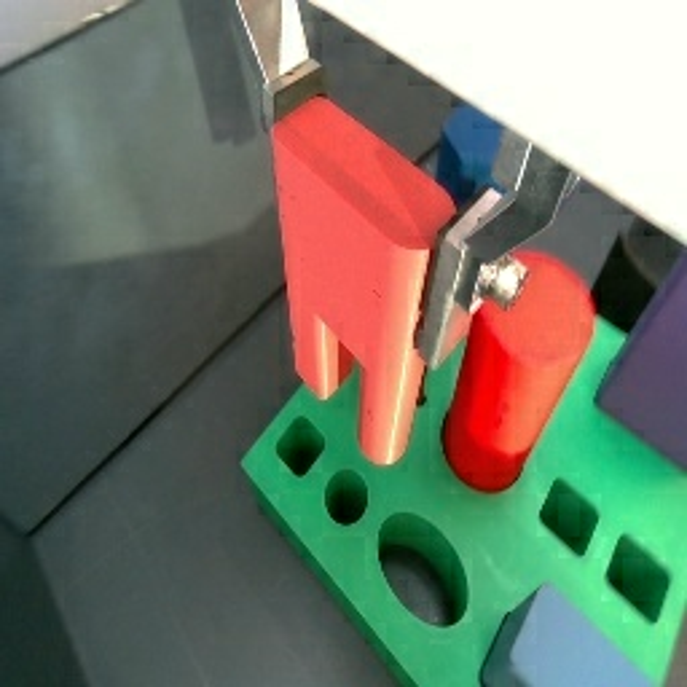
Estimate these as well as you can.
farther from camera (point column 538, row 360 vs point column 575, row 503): point column 575, row 503
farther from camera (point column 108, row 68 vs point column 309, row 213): point column 108, row 68
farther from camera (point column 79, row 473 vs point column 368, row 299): point column 79, row 473
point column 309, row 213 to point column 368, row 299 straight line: 2.9cm
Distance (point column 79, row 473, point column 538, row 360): 32.3cm
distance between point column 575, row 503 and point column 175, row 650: 26.2cm
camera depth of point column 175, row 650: 26.9cm
